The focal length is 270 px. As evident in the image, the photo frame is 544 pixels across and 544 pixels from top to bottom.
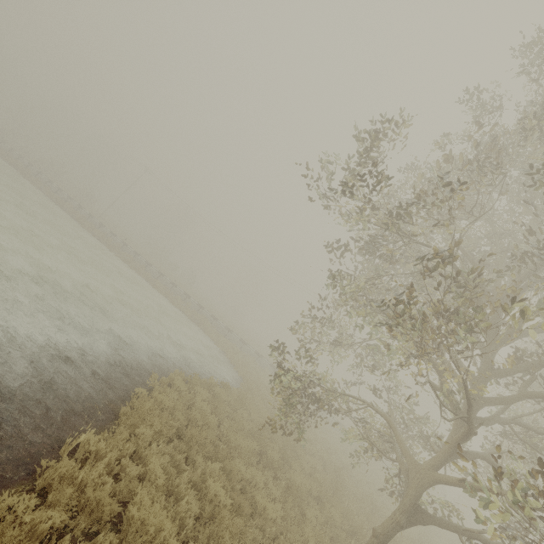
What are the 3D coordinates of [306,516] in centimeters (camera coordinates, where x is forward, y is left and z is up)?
(782, -99, -702)

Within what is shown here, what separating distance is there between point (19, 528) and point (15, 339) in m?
4.95

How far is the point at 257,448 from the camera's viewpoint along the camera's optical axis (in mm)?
9008

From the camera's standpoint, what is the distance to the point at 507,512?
4.40m

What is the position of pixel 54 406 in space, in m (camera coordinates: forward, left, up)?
(5.61, 4.48, -2.78)

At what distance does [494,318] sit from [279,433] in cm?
998

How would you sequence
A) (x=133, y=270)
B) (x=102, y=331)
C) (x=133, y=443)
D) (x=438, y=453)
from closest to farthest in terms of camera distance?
1. (x=133, y=443)
2. (x=438, y=453)
3. (x=102, y=331)
4. (x=133, y=270)

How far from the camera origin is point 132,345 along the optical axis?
1108cm

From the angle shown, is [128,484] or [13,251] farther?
[13,251]

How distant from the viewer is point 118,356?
9430 millimetres

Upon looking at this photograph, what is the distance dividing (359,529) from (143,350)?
10081mm

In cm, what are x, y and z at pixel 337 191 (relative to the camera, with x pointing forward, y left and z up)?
(659, -158, 195)

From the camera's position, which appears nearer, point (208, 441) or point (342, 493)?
point (208, 441)

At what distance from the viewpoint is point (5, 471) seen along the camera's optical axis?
13.0ft

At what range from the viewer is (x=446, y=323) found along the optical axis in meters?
5.79

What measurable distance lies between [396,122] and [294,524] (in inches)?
431

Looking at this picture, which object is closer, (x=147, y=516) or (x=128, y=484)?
(x=147, y=516)

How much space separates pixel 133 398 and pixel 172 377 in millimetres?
2958

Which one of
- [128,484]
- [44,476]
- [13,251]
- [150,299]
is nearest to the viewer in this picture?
[44,476]

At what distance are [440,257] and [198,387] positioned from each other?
902 centimetres
